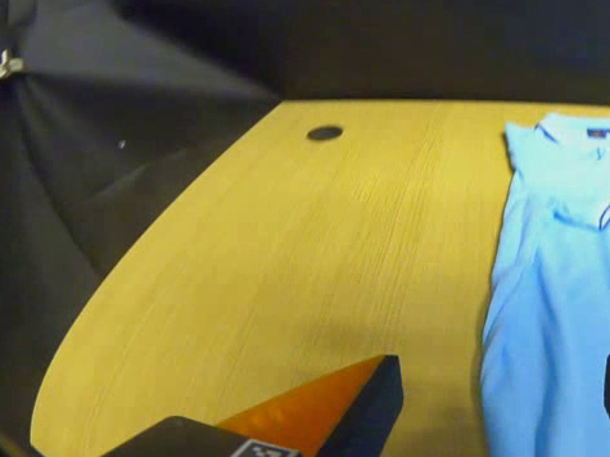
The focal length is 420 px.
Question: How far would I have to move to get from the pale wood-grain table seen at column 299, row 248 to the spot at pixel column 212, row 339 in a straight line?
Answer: 5.2 in.

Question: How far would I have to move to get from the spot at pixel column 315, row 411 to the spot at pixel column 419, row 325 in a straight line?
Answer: 7.6 in.

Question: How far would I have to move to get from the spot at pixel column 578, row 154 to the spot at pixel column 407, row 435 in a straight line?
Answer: 15.7 in.

